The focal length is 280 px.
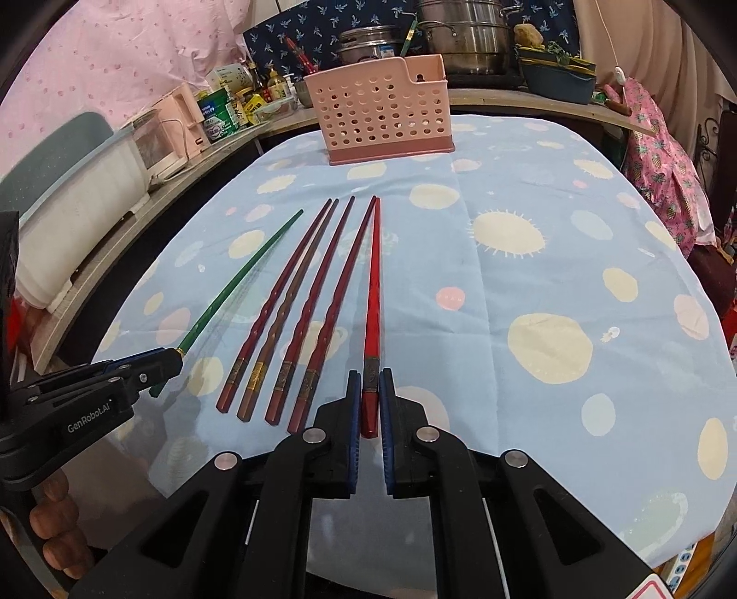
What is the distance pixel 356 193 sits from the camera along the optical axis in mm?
296

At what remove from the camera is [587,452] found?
9.8 centimetres

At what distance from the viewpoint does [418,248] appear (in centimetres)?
21.7

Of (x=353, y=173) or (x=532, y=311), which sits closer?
(x=532, y=311)

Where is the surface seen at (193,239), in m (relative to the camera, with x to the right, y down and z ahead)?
(-0.246, -0.097, 0.334)

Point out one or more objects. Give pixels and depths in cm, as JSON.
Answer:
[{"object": "bright red chopstick", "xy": [373, 295], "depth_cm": 18.4}, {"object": "pink perforated utensil holder", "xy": [382, 115], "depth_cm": 31.2}]

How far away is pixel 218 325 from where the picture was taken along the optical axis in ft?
0.687

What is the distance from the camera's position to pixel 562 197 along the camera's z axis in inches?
9.05

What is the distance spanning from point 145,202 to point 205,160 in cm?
16.3

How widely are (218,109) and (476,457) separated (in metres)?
1.081

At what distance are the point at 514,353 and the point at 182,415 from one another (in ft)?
0.725

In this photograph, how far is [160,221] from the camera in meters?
0.538

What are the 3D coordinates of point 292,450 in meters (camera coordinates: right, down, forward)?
(-0.020, 0.036, 0.065)

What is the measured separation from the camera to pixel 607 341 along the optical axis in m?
0.130

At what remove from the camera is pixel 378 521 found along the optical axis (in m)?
0.105

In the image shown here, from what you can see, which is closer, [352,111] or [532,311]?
[532,311]

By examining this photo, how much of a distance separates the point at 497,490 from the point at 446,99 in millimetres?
398

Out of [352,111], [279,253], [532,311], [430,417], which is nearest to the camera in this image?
[430,417]
